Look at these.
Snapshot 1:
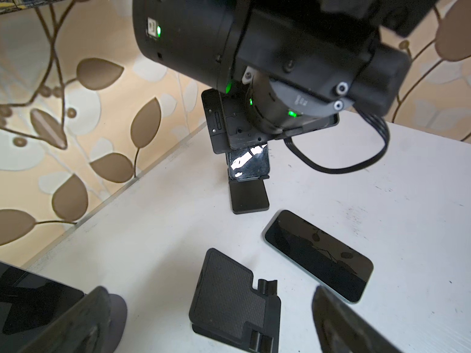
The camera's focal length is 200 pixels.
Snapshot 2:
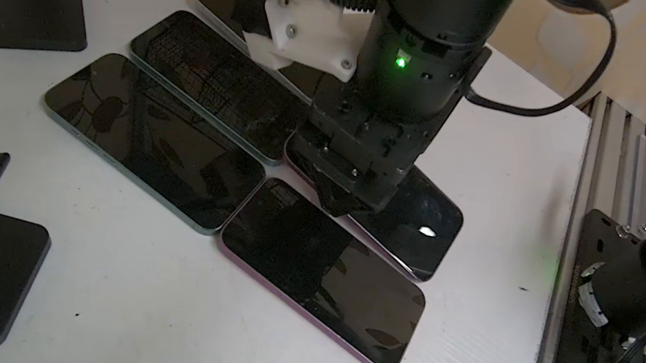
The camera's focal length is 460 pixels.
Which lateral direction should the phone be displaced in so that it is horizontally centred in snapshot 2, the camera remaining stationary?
right
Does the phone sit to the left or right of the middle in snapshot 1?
right
